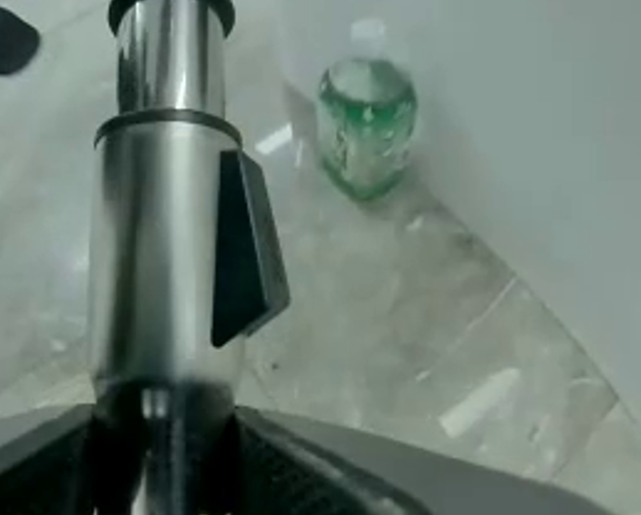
**Question:** Compute the depth of the metal wand at (x=157, y=330) in camera coordinates. Report lengths in inches.
**Answer:** 3.5 inches.

**Question:** The spot at (x=97, y=16) is how far from the camera, in inches?
**Answer:** 32.3 inches.

**Question:** how far between the spot at (x=97, y=16) and the spot at (x=13, y=399)
Report lengths in inches.
**Answer:** 41.4 inches.

**Question:** Distance between the metal wand at (x=157, y=330) and the spot at (x=241, y=288) please
Report lengths in inches.
**Answer:** 1.0 inches.

**Question:** depth of the spot at (x=184, y=117)
Report lengths in inches.
**Answer:** 3.6 inches.

**Question:** Need the farther of the spot at (x=241, y=288) and the spot at (x=13, y=399) from the camera.
**Answer:** The spot at (x=13, y=399).

**Question:** Camera distance of the spot at (x=152, y=224), in inches?
**Answer:** 3.4 inches.

**Question:** is the spot at (x=337, y=387) closer than 12 inches to the camera
**Answer:** No.

